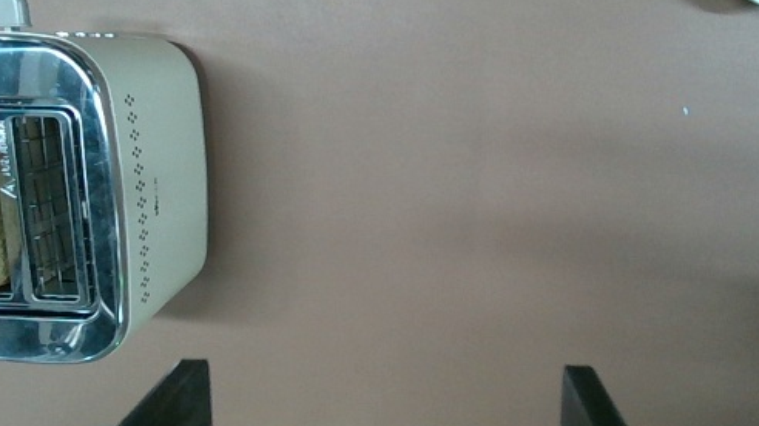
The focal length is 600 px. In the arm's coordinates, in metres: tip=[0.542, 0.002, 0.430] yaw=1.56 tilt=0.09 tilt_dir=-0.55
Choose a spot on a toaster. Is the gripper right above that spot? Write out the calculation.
Toaster: pixel (73, 196)
Going straight down, the gripper lands at: (434, 161)
Error right in the image ≈ -0.262 m
Error up in the image ≈ 0.004 m
Image right, in the arm's axes = (cos(yaw), sin(yaw)) = (cos(1.56), sin(1.56)) = (0.011, 1.000)
Image up, in the arm's axes = (-sin(yaw), cos(yaw)) = (-1.000, 0.011)
Move = error right · image right + error up · image up = -0.262 · (0.011, 1.000) + 0.004 · (-1.000, 0.011) = (-0.007, -0.262) m
New position = tip + move = (0.542, 0.002) + (-0.007, -0.262) = (0.535, -0.260) m
Distance to move = √((-0.007)² + (-0.262)²) = 0.262 m
Lined up (within 0.02 m)? 0.262 ≥ 0.02, so no
